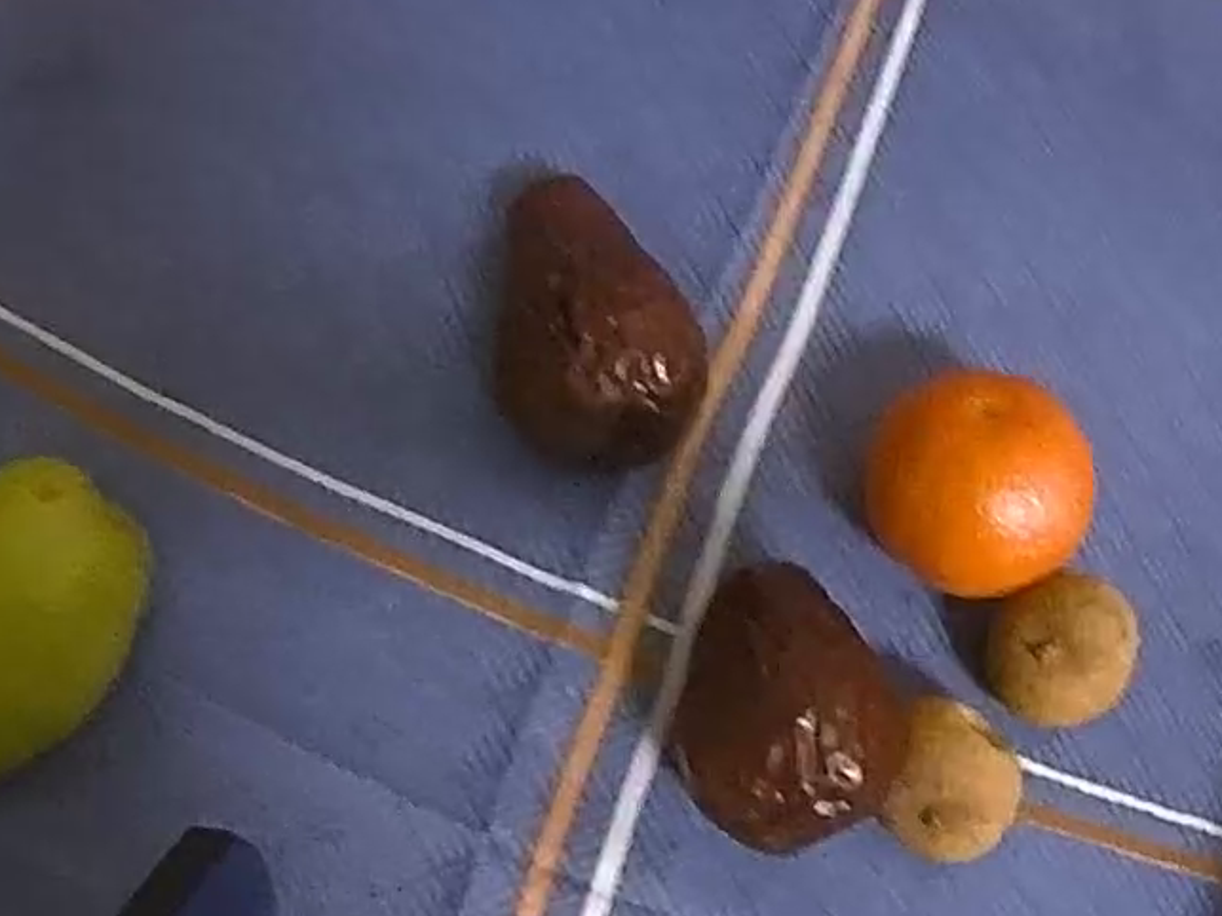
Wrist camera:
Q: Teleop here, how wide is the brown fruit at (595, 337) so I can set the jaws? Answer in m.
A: 0.032 meters
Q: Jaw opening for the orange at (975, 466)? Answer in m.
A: 0.038 meters
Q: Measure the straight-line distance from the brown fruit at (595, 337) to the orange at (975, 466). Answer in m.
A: 0.063 meters
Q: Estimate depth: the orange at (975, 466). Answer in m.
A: 0.183 meters
